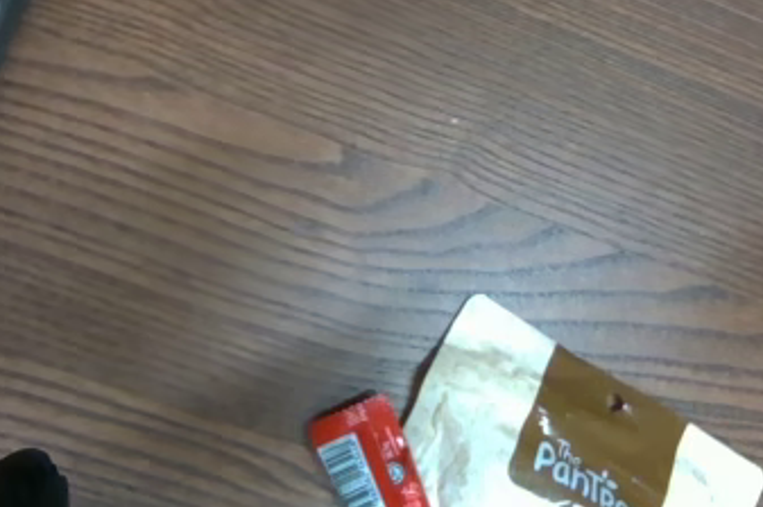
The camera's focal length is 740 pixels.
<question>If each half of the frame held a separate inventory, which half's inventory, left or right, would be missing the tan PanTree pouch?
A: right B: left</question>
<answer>B</answer>
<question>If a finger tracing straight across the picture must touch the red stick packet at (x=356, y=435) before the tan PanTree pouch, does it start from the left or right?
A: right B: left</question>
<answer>B</answer>
